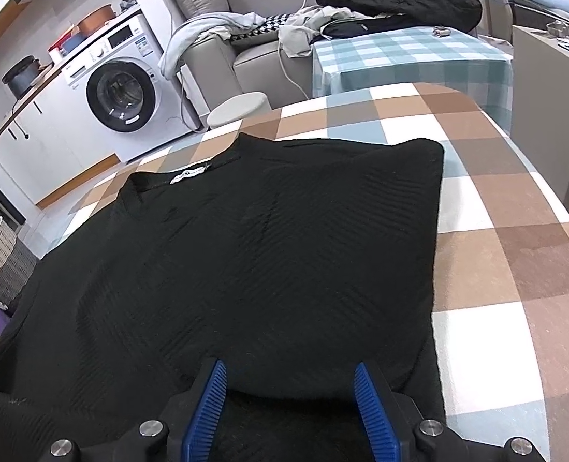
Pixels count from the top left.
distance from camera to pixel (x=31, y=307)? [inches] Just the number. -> 12.6
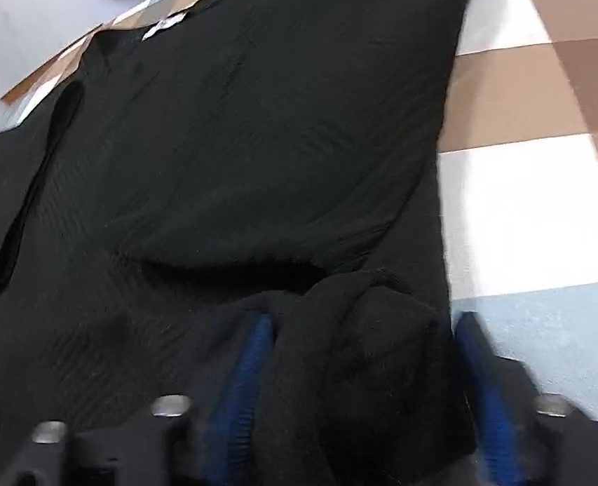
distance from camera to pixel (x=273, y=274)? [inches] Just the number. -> 6.7
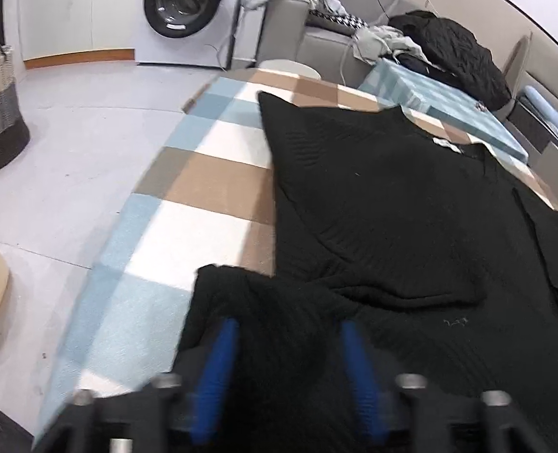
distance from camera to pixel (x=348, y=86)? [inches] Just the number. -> 54.7
